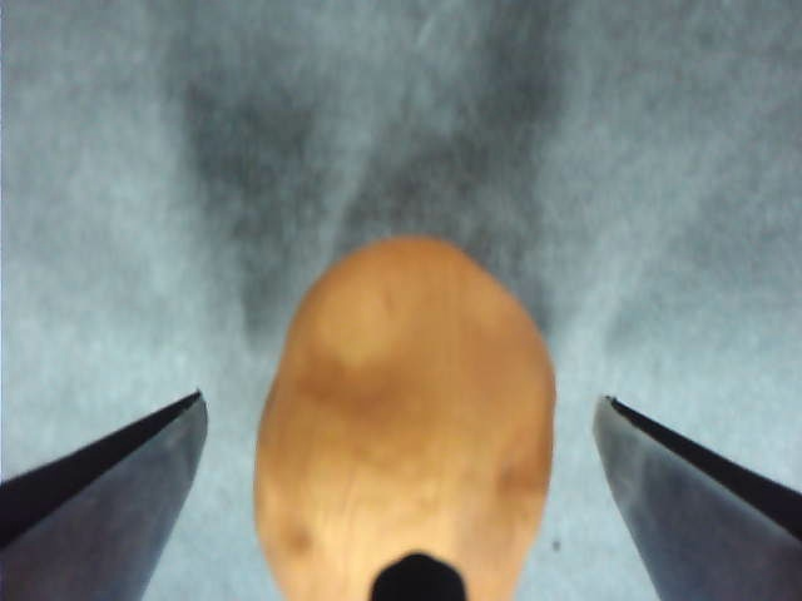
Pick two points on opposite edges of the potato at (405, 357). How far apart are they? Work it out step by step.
Physical size ≈ 5.5 cm
Opposite edges: (405, 237), (405, 555)
Size in pixels = 555 - 237 = 318 px
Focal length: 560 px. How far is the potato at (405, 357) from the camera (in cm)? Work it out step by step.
Distance from the camera = focal length * physical size / size in pixels = 560 * 5.5 / 318 = 9.7 cm
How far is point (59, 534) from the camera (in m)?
0.079
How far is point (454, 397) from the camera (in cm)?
9.2
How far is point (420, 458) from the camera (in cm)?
9.3
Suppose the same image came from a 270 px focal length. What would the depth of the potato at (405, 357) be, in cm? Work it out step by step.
Distance from the camera = focal length * physical size / size in pixels = 270 * 5.5 / 318 = 4.7 cm
